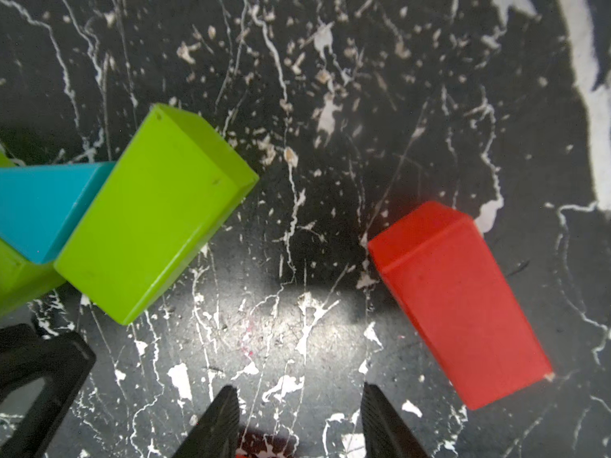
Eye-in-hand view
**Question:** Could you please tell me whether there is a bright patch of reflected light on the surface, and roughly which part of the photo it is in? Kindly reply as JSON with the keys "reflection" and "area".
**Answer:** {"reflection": true, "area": "lower centre"}

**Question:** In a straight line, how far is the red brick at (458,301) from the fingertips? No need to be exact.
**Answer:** ~6 centimetres

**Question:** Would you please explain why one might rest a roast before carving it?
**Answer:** Resting lets the juices settle so that less is lost when the meat is carved.

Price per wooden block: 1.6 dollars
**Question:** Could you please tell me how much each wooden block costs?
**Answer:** 1.6 dollars each

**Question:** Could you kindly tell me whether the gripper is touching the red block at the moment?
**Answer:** No, the red block is resting on the surface, clear of the gripper's fingers.

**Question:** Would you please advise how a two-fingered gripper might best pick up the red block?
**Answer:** Line the fingers up with two opposite long sides of the block and close them gently before lifting.

